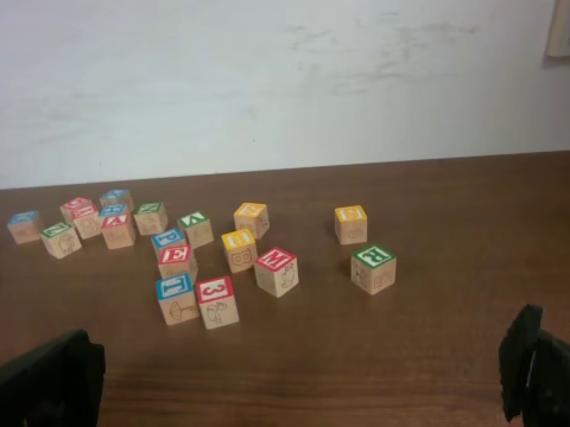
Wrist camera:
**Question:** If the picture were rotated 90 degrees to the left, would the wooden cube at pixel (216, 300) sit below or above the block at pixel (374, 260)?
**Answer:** Below

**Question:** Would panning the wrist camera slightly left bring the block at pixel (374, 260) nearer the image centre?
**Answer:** No

